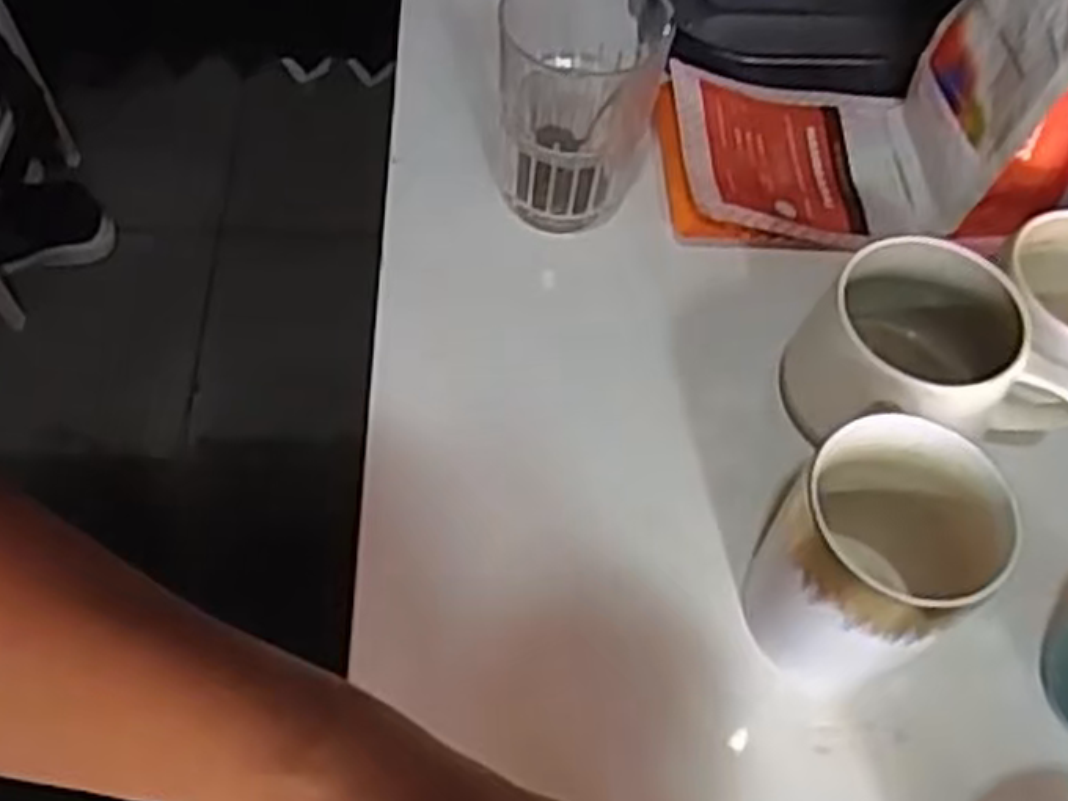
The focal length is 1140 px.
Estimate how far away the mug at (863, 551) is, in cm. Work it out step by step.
Edge pixels: (750, 634), (990, 460)
Real size ≈ 11.2 cm
Size in pixels = √((990 − 750)² + (634 − 460)²) = 296 px
Depth = focal length × real size / size in pixels = 1140 × 11.2 / 296 = 43.1 cm
